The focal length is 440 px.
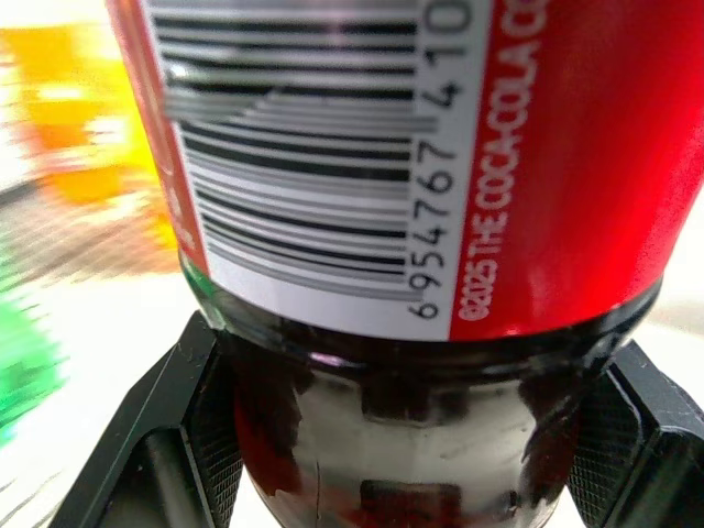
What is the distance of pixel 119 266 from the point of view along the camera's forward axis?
267 mm

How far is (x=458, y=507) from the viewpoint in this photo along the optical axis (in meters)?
0.06

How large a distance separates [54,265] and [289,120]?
0.29m

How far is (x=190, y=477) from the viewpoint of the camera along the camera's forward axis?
6.1 centimetres

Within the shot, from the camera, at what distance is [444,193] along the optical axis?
0.04m

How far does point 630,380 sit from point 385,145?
0.05m

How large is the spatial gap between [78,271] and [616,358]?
11.33 inches

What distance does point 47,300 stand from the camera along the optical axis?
0.24 meters

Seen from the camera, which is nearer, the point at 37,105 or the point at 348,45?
the point at 348,45

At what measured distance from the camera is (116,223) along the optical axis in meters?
0.30

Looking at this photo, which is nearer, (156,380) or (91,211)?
(156,380)

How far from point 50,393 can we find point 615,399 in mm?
221

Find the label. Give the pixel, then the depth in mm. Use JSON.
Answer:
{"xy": [418, 165], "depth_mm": 42}

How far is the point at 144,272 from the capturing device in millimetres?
262

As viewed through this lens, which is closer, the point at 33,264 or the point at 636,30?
the point at 636,30

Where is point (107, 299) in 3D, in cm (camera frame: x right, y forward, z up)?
(-13.8, 24.4, -2.0)

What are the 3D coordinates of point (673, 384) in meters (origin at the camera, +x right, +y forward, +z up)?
(0.046, 0.062, -0.017)

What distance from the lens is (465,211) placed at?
0.145 feet
